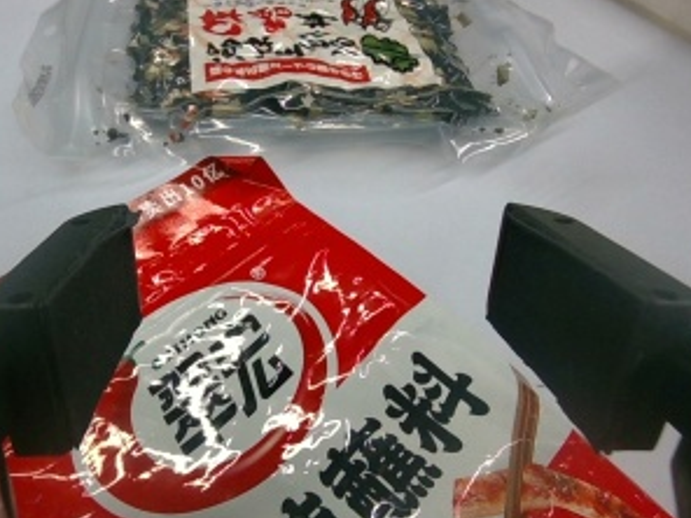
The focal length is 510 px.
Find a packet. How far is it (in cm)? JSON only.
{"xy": [239, 61], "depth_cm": 23.9}
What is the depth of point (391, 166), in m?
0.228
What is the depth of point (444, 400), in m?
0.152
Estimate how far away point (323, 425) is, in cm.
14.8
